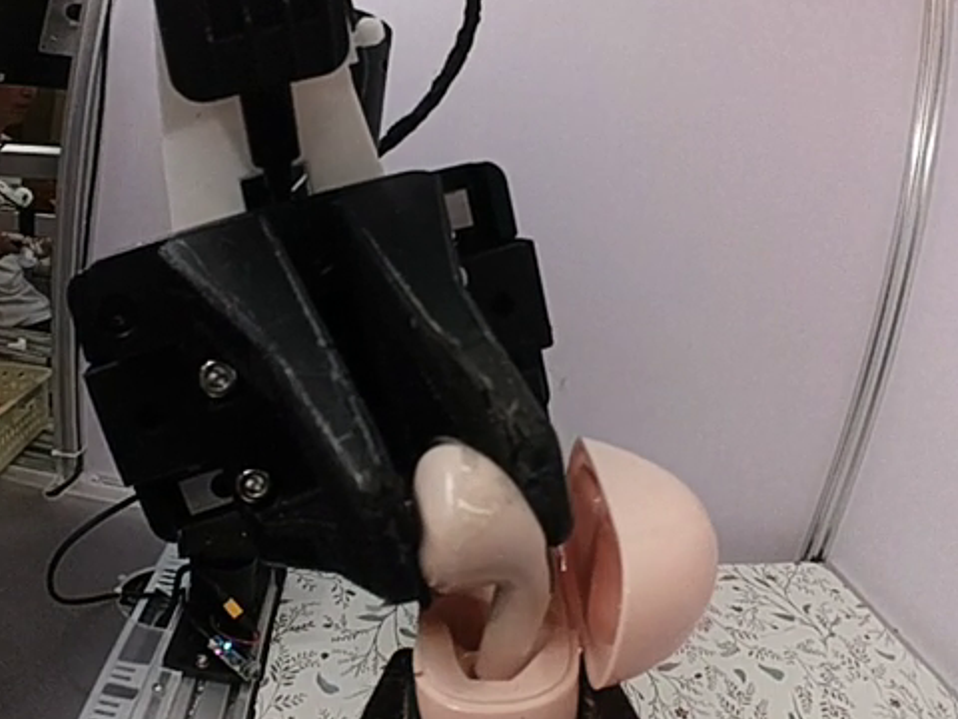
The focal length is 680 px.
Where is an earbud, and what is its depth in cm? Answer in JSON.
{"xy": [483, 540], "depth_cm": 6.5}
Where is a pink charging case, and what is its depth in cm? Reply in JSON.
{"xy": [635, 572], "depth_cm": 7.2}
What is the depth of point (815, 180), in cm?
77.6
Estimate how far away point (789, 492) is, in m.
0.879
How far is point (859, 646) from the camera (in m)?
0.645
